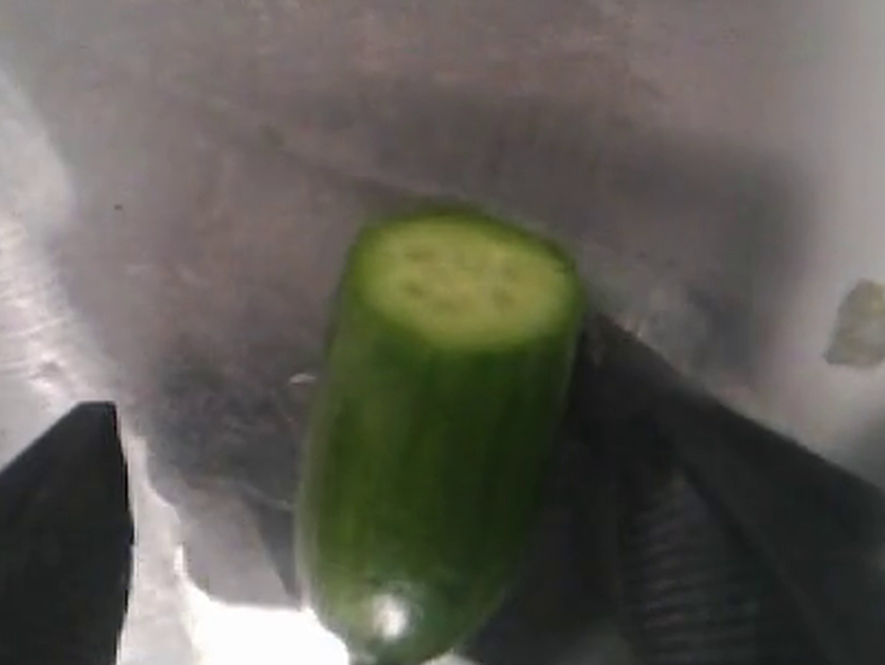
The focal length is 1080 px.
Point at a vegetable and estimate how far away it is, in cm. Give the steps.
Location: (439, 417)
Edge pixels: (303, 465), (534, 519)
Size in the image = √((534 - 303)² + (519 - 465)²) = 237 px
Physical size ≈ 2.3 cm
Depth = focal length × physical size / size in the image = 1080 × 2.3 / 237 = 10.5 cm
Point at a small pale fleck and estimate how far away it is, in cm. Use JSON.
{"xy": [864, 324], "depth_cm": 11.4}
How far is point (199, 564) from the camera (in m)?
0.130
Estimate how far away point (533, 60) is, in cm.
12.4
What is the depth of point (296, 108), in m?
0.128
